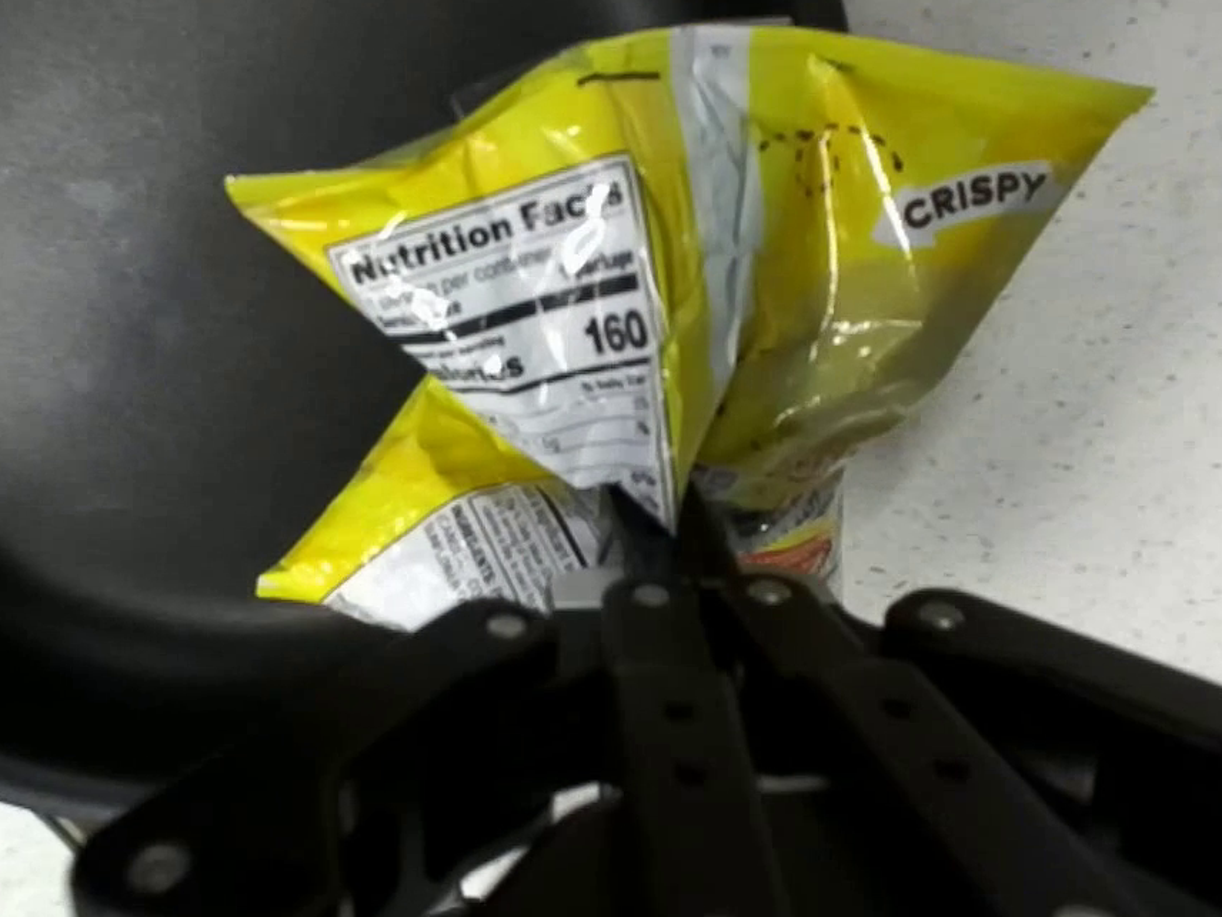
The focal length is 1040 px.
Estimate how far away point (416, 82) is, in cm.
25.8
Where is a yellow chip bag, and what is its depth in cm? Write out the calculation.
Position in the image: (665, 277)
Edge pixels: (662, 29), (726, 505)
Apparent size = √((726 - 662)² + (505 - 29)²) = 480 px
True size ≈ 7.0 cm
Distance from the camera = focal length · true size / apparent size = 1040 · 7.0 / 480 = 15.2 cm
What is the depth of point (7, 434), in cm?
27.9
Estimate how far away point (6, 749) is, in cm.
25.1
